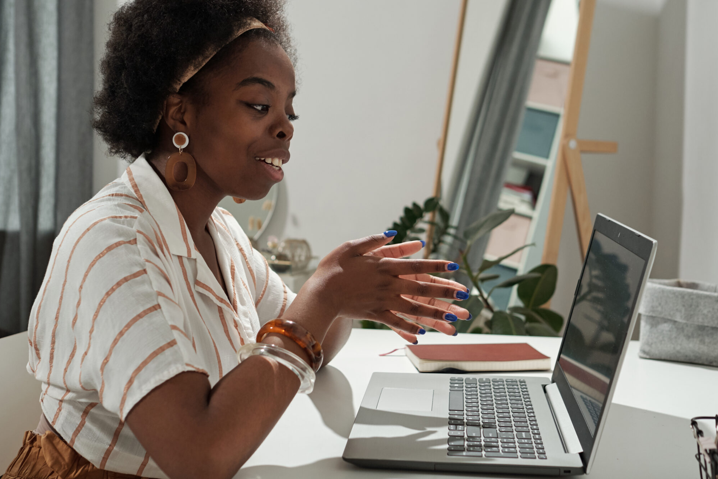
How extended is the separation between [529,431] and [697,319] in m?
0.48

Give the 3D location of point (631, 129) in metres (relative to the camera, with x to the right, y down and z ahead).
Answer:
(0.93, -0.38, 2.28)

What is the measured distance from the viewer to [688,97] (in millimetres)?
1898

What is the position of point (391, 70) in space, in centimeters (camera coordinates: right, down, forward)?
(12, -64, 245)

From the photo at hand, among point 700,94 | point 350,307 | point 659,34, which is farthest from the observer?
point 659,34

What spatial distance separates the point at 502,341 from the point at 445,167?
3.67ft

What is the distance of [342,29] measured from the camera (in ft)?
8.14

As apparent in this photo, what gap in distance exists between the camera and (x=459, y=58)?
2269 millimetres

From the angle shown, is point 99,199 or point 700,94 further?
point 700,94

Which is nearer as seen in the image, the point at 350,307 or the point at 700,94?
the point at 350,307

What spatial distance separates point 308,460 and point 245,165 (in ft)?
1.43

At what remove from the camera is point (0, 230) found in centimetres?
250

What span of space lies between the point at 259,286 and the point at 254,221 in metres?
1.42

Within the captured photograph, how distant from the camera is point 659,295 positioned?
1094 mm

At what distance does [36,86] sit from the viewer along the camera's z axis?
8.25ft

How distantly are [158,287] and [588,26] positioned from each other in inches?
64.8

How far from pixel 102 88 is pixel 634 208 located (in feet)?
6.18

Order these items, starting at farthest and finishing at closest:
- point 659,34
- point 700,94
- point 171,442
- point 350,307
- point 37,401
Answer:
point 659,34, point 700,94, point 37,401, point 350,307, point 171,442

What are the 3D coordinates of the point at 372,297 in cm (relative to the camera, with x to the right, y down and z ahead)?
(2, 7, 82)

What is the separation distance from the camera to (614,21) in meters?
2.25

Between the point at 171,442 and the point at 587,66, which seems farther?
the point at 587,66

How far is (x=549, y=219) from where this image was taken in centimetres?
190

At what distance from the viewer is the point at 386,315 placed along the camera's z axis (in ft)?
2.76
